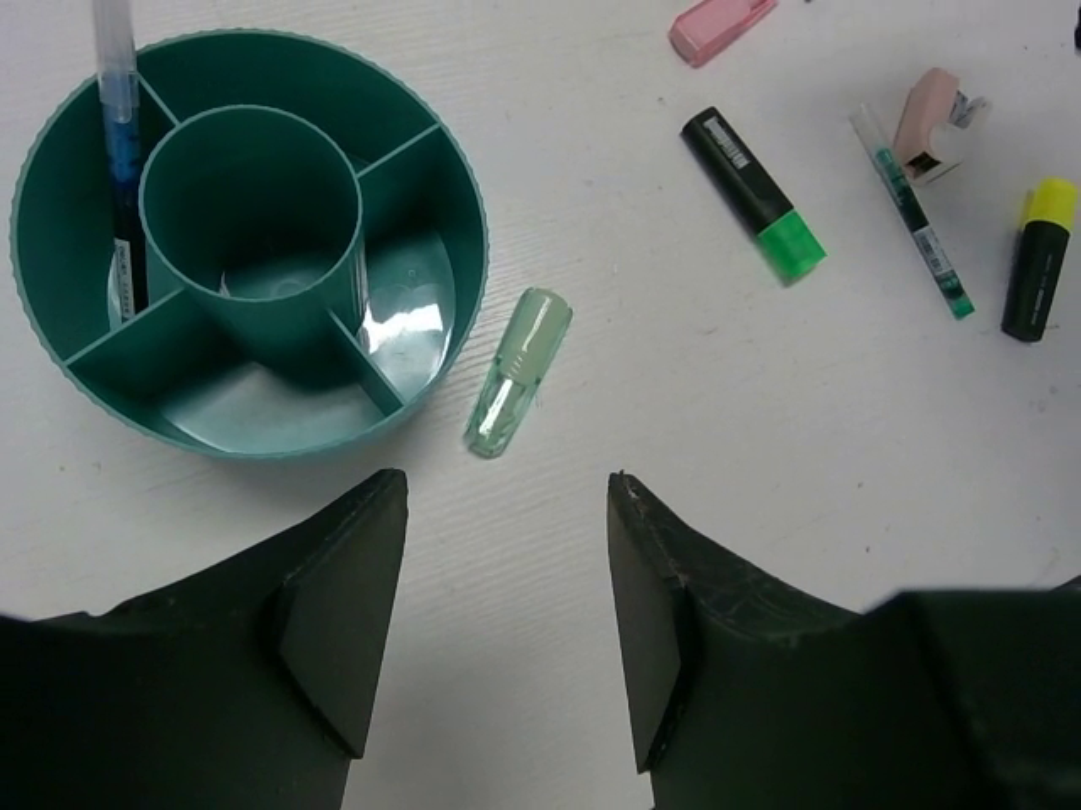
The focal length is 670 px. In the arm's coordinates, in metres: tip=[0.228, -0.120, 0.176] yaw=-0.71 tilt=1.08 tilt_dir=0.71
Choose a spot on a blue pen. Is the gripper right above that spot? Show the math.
Blue pen: at (119, 76)
Where the gripper would land: (425, 508)
Error right in the image: about -0.110 m
Error up in the image: about 0.130 m
Image right, in the arm's axes = (cos(yaw), sin(yaw)) = (cos(-0.71), sin(-0.71)) = (0.758, -0.652)
Image up, in the arm's axes = (-sin(yaw), cos(yaw)) = (0.652, 0.758)
Move = error right * image right + error up * image up = -0.110 * (0.758, -0.652) + 0.130 * (0.652, 0.758) = (0.001, 0.170) m
New position = tip + move = (0.228, -0.120) + (0.001, 0.170) = (0.229, 0.050) m
Distance to move = sqrt(0.001^2 + 0.170^2) = 0.170 m
Lined up (within 0.02 m)? 0.170 >= 0.02, so no
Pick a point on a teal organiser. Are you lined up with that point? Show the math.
Teal organiser: at (309, 201)
Where the gripper would land: (425, 508)
Error right in the image: about -0.054 m
Error up in the image: about 0.108 m
Image right, in the arm's axes = (cos(yaw), sin(yaw)) = (cos(-0.71), sin(-0.71)) = (0.758, -0.652)
Image up, in the arm's axes = (-sin(yaw), cos(yaw)) = (0.652, 0.758)
Move = error right * image right + error up * image up = -0.054 * (0.758, -0.652) + 0.108 * (0.652, 0.758) = (0.029, 0.117) m
New position = tip + move = (0.228, -0.120) + (0.029, 0.117) = (0.257, -0.003) m
Distance to move = sqrt(0.029^2 + 0.117^2) = 0.121 m
Lined up (within 0.02 m)? 0.121 >= 0.02, so no
